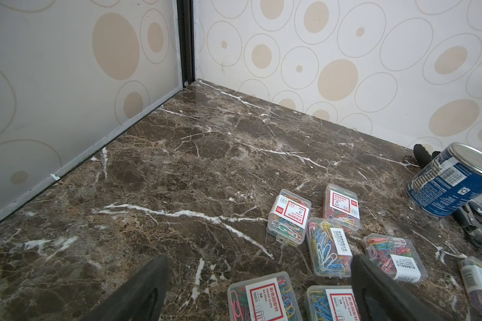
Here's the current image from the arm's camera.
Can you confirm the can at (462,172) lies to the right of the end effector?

yep

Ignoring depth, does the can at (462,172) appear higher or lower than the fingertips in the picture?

higher

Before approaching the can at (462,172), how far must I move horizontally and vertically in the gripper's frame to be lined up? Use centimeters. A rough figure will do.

35 centimeters right, 7 centimeters down

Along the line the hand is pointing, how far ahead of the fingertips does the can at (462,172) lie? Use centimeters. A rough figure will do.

approx. 21 centimeters

